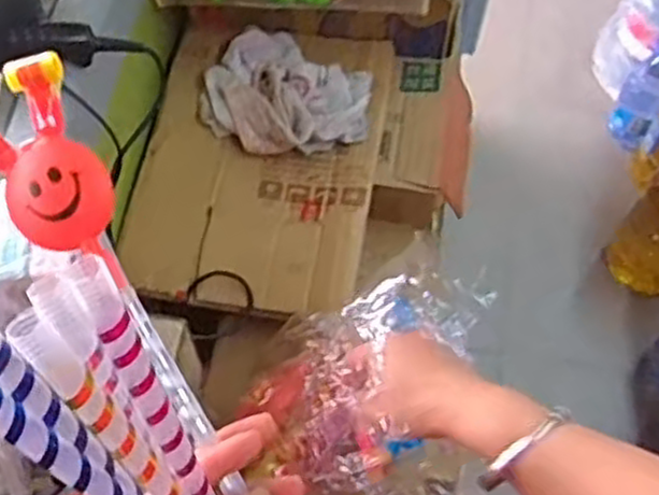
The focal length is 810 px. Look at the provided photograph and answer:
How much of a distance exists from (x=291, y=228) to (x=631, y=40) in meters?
1.143

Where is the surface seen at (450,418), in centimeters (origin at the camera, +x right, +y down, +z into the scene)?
(7.8, 11.3, 54.1)

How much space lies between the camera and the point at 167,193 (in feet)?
2.966

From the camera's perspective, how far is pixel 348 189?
35.46 inches

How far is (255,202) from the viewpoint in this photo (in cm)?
89.3

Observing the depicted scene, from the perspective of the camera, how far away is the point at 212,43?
3.252 feet

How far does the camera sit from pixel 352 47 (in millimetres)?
992

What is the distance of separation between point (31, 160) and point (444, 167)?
0.634 meters

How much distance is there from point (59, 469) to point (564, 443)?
0.321 m

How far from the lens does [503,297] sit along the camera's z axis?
1.544 metres

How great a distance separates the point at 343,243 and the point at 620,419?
89.8 centimetres

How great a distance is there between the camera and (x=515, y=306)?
154.3 centimetres

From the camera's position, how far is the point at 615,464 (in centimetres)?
49.4

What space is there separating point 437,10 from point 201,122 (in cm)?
30.1

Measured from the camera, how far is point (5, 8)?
2.258 feet

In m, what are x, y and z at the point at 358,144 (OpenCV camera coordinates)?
(0.029, -0.116, 0.936)

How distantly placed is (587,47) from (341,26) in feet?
3.676

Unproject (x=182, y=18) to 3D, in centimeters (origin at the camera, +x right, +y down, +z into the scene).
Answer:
(-18.6, -28.1, 99.6)
